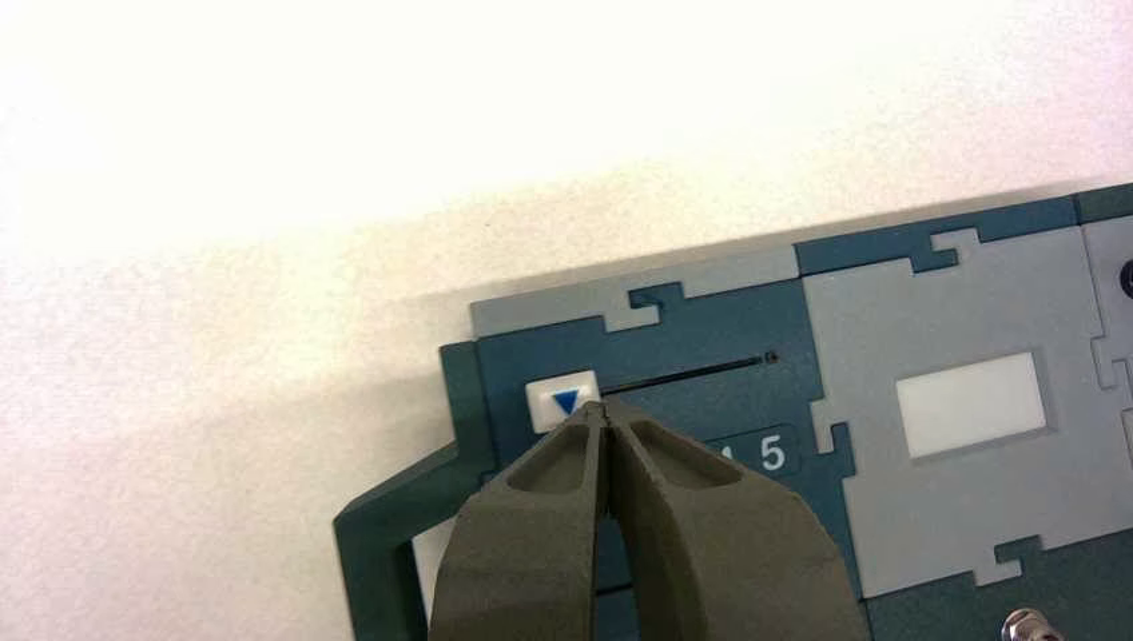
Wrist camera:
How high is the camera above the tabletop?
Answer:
10 inches
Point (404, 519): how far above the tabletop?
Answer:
3 inches
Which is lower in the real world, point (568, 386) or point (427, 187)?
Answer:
point (427, 187)
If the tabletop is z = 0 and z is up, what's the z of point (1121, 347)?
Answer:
3 inches
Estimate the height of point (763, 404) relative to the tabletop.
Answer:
3 inches
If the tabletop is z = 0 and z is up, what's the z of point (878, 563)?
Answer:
3 inches
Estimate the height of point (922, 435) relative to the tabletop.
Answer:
3 inches
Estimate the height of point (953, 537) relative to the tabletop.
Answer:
3 inches
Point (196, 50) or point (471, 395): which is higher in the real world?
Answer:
point (471, 395)
